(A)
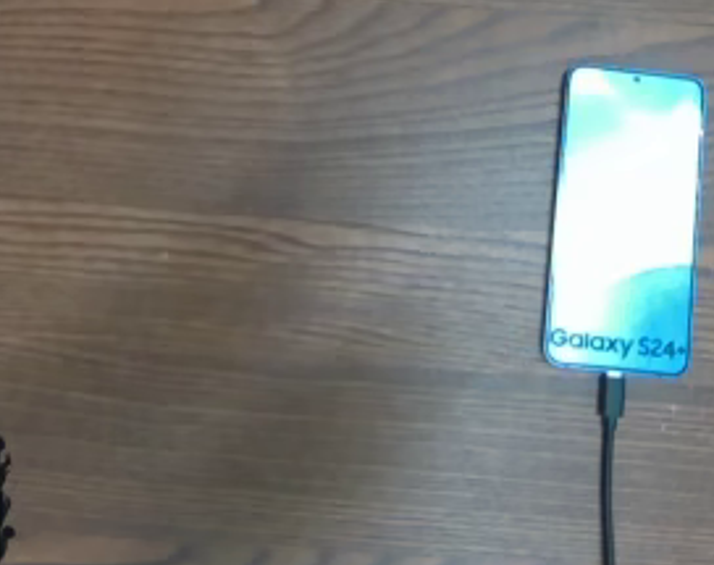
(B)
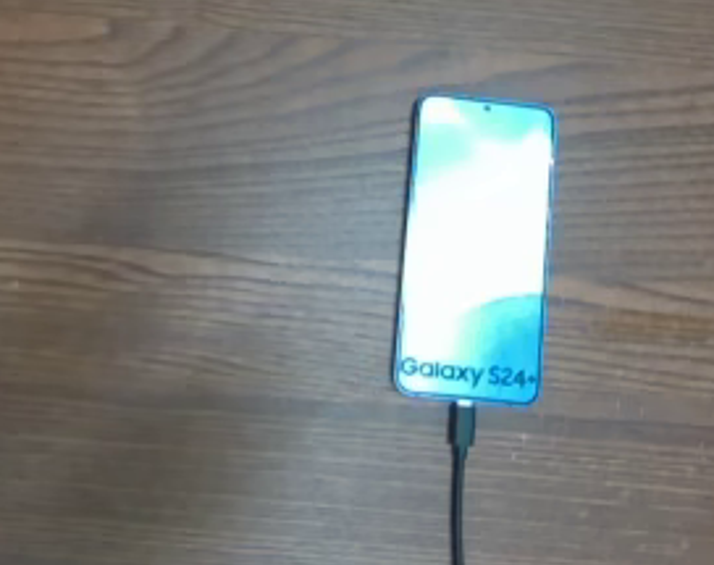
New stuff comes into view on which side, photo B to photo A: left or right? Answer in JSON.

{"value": "left"}

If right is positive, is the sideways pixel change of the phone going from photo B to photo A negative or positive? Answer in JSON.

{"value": "positive"}

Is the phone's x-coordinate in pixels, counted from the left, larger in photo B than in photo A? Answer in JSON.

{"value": "no"}

